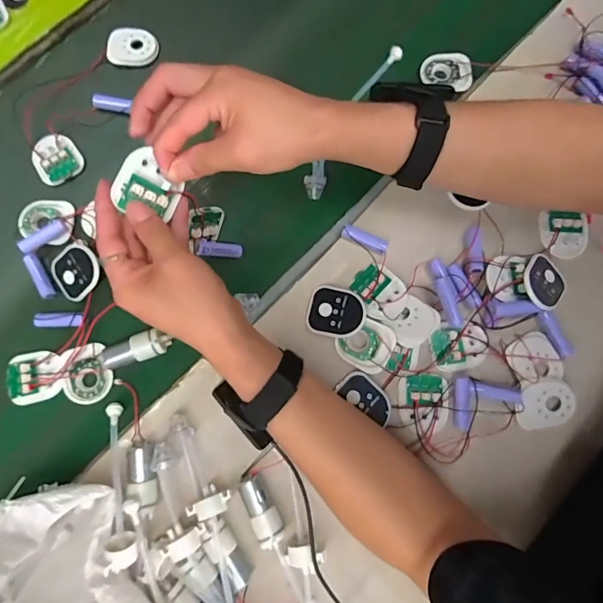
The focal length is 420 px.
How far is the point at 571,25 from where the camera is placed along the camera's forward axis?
49.3cm

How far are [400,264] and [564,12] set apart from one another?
14.71 inches

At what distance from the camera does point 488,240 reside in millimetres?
438

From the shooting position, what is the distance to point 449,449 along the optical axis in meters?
0.405

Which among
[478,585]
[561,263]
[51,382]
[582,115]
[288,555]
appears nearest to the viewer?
[478,585]

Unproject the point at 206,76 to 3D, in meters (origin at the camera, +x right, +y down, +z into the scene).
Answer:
(-0.071, -0.168, 0.311)

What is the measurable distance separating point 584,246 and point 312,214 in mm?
291

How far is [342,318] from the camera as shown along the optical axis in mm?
413

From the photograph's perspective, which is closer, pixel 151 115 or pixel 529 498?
pixel 151 115

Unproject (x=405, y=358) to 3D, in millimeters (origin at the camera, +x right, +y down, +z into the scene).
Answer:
(104, 57, 415)

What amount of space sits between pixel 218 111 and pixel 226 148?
0.080 feet

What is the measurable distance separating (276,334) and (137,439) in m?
0.164

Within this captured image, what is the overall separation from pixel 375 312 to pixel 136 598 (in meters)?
0.321

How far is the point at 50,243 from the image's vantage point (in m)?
0.456

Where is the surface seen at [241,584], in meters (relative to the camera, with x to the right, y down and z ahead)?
(-0.053, 0.251, 0.371)

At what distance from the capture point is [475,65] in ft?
1.602

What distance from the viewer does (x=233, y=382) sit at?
32.3cm

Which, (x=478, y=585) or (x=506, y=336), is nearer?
(x=478, y=585)

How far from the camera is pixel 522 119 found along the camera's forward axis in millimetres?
321

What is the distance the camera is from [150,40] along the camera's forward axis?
50.6 cm

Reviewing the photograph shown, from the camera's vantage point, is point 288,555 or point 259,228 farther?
point 259,228

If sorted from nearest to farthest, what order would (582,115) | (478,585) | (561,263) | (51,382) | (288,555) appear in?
(478,585) < (582,115) < (288,555) < (51,382) < (561,263)

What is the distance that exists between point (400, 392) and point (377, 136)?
240 millimetres
